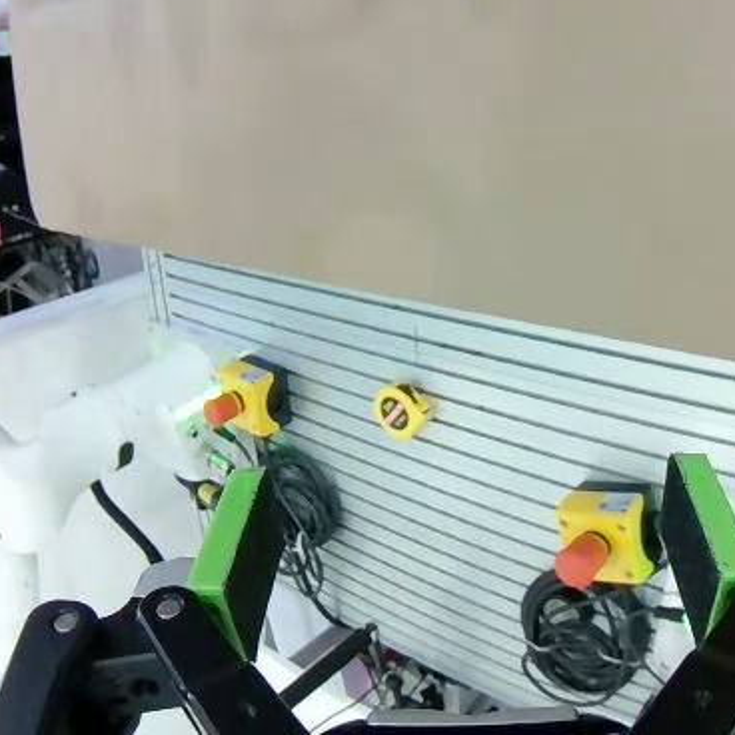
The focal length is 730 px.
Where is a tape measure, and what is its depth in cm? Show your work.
Pixel: (404, 406)
Edge pixels: (383, 389), (420, 426)
Size in the image = sqrt((420 - 383)^2 + (426 - 389)^2) = 52 px
Actual size ≈ 5.6 cm
Depth = focal length * actual size / size in the image = 730 * 5.6 / 52 = 78.6 cm
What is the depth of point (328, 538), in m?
0.908
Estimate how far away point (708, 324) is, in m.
0.413
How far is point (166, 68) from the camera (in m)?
0.646
